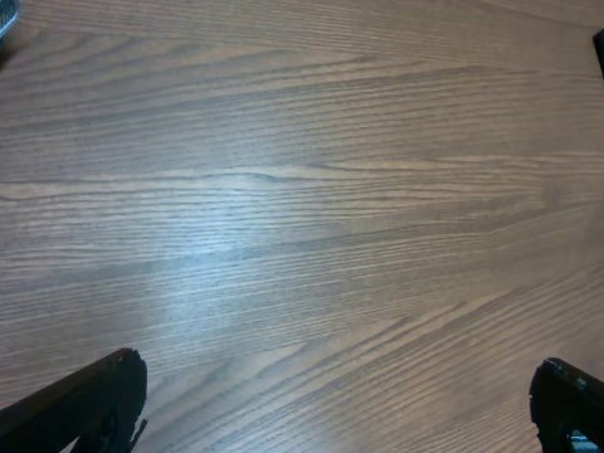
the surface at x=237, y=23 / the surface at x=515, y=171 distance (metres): 0.367
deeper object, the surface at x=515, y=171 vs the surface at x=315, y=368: surface at x=515, y=171
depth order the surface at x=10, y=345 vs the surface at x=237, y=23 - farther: surface at x=237, y=23
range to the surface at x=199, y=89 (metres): 0.374
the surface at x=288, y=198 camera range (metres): 0.385
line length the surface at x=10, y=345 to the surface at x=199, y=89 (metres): 0.243
